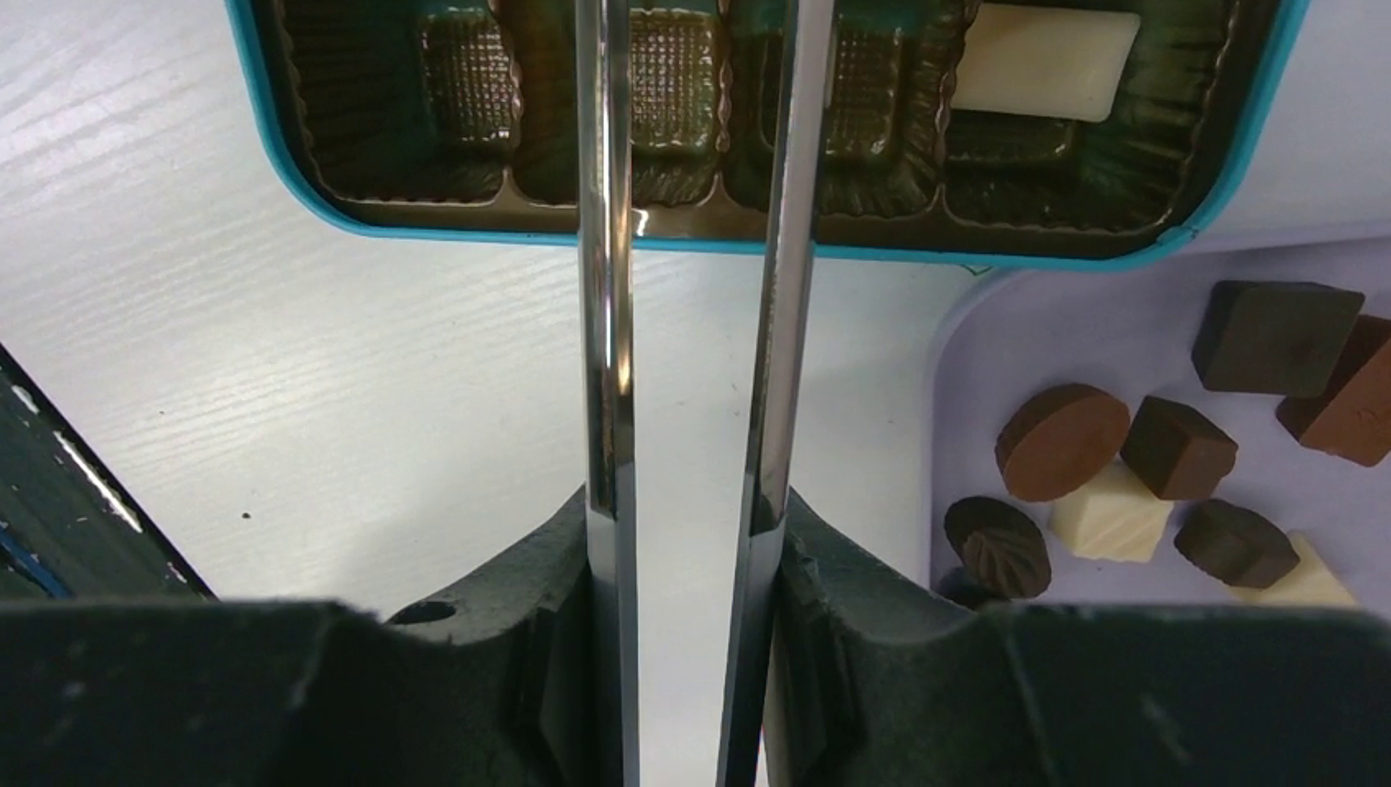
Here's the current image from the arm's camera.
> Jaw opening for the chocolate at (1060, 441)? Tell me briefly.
0.035 m
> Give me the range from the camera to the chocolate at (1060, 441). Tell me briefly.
That's 0.188 m.
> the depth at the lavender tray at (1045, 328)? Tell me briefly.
I'd estimate 0.190 m.
